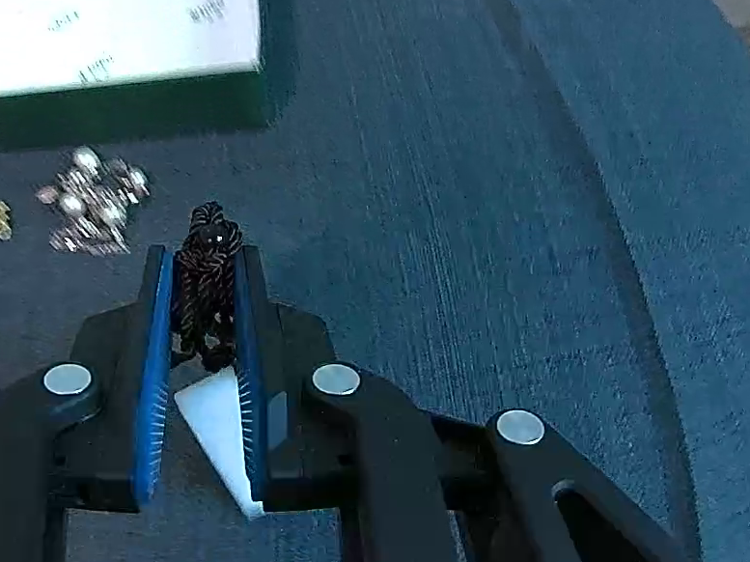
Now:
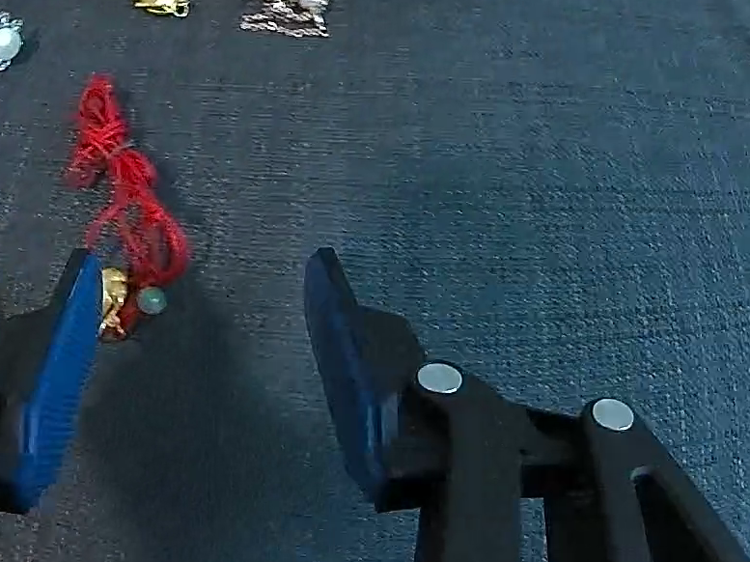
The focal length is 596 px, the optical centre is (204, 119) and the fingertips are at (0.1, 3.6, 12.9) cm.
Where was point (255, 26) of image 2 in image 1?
[63, 244]
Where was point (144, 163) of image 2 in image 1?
out of view
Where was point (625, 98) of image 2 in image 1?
[427, 274]
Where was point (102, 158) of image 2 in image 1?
out of view
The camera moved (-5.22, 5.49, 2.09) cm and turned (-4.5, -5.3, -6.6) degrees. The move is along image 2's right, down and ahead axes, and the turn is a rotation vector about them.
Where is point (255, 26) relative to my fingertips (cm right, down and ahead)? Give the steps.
In image 1: (63, 244)
Lens distortion: small
With the camera's turn undone = (63, 244) rotated by (4.5, 5.3, 6.6) degrees = (111, 181)
Disparity in y = 181 - 26 = 155 px
Pixels from centre = 181 - 119 = 62 px
Depth = (focal length × move down - pixels from centre × move ahead) / disparity = (596 × 5.49 - 62 × 2.09) / 155 = (3272.04 - 129.58) / 155 = 3142.46 / 155 = 20.3 cm
Right of the camera = (x - centre x) × depth / focal length = (255 - 204) × 20.3 / 596 = 1.7 cm
Down from the camera = (y - centre y) × depth / focal length = (26 - 119) × 20.3 / 596 = -3.2 cm
Offset = (right, down, depth) - fingertips = (1.7, -3.2, 20.3) - (0.1, 3.6, 12.9) = (1.6, -6.8, 7.4) cm
Between the fingers? no
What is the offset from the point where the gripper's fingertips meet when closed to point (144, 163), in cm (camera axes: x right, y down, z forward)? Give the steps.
In image 1: out of view, so can't triangulate
Depth ≈ 15.7 cm
Right of the camera = (x - centre x) × depth / focal length = (144 - 204) × 15.7 / 596 = -1.6 cm
Down from the camera = (y - centre y) × depth / focal length = (163 - 119) × 15.7 / 596 = 1.2 cm
Offset = (right, down, depth) - fingertips = (-1.6, 1.2, 15.7) - (0.1, 3.6, 12.9) = (-1.7, -2.4, 2.8) cm
Between the fingers? no
